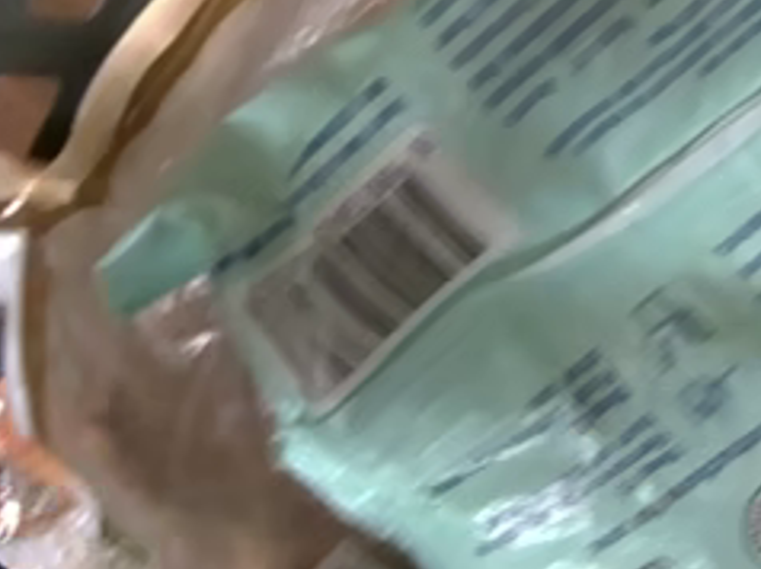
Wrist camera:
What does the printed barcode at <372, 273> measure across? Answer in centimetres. 1.2 centimeters.
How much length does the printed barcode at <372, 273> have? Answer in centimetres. 2.3 centimeters.
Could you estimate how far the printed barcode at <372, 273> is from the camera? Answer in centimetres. 10.1 centimeters.
